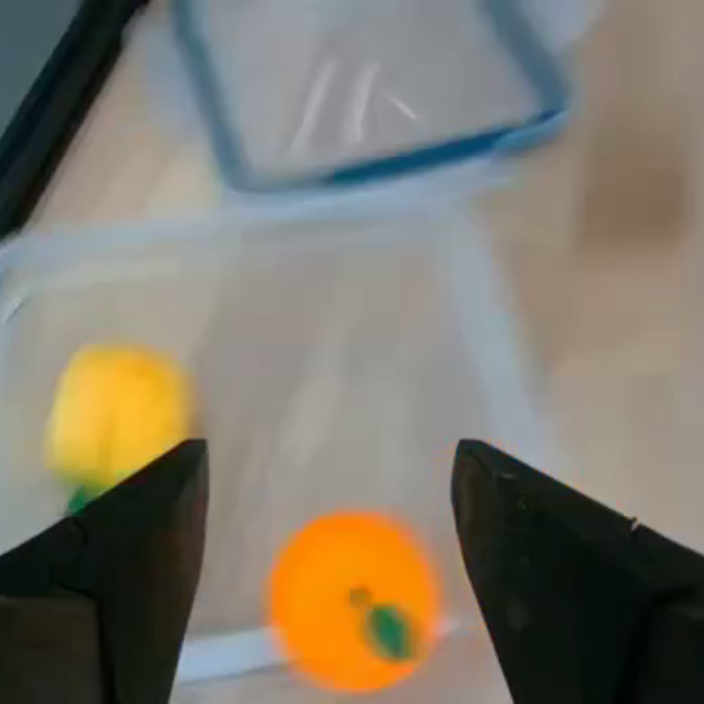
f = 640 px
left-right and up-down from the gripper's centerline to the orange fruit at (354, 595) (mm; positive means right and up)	(11, -67)
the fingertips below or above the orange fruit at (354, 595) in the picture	above
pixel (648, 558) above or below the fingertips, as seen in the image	below
